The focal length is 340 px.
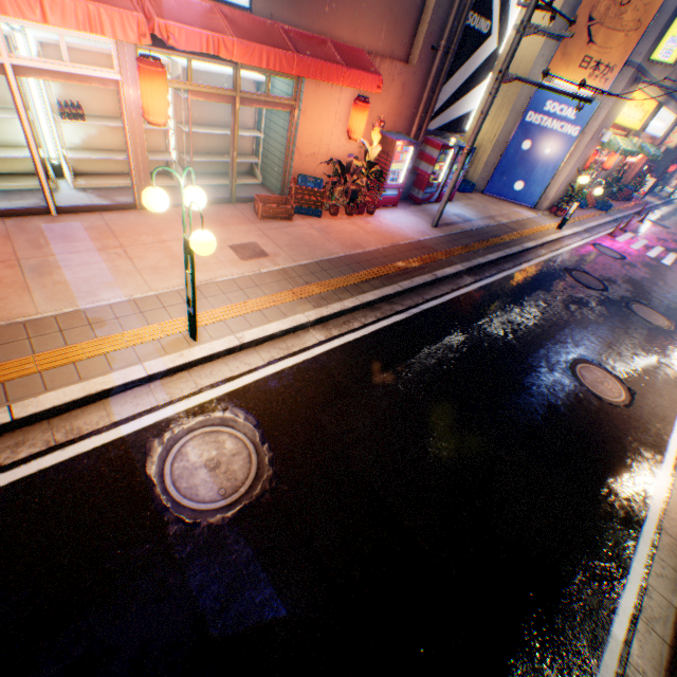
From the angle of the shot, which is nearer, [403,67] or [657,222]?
[403,67]

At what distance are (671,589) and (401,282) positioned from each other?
21.3 ft

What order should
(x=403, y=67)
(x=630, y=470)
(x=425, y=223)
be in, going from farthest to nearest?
(x=425, y=223) → (x=403, y=67) → (x=630, y=470)

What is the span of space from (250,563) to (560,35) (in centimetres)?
1158

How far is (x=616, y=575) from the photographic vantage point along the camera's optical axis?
14.1 feet

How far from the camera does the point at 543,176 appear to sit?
50.5 ft

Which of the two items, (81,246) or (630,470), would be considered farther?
(81,246)

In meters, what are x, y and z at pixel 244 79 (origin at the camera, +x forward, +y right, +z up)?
(8.85, -2.45, 6.76)

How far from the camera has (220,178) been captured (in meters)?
9.76

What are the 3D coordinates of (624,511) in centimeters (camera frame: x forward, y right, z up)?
(507, 428, -259)

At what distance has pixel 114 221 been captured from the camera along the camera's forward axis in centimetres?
703

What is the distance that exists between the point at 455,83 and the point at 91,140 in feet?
34.6

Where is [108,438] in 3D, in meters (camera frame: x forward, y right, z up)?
(4.03, -2.74, -1.19)

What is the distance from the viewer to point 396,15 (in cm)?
868

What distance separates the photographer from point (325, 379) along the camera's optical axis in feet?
18.2

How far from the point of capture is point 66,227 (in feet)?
21.2

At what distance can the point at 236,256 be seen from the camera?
283 inches

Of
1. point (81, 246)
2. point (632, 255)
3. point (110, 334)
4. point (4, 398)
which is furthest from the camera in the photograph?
point (632, 255)

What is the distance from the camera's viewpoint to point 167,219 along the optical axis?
7605 mm

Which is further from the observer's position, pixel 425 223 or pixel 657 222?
pixel 657 222

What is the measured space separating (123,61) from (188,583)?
315 inches

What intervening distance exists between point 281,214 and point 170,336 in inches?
197

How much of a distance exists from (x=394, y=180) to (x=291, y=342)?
25.8 ft
